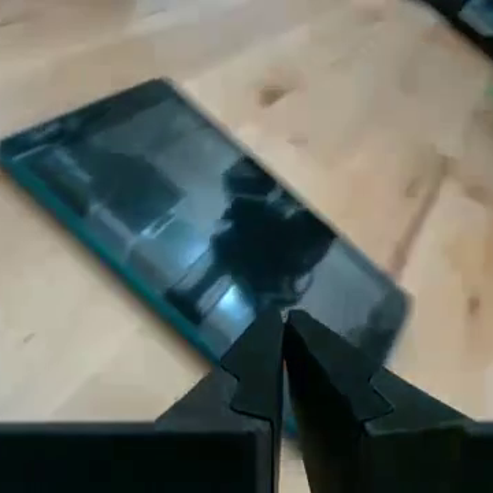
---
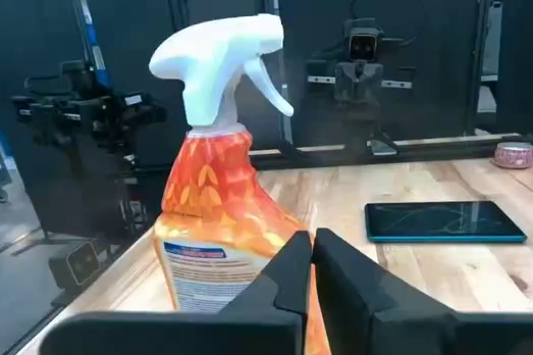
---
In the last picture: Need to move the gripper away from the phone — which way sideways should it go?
Left.
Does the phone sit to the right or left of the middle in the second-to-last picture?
Left.
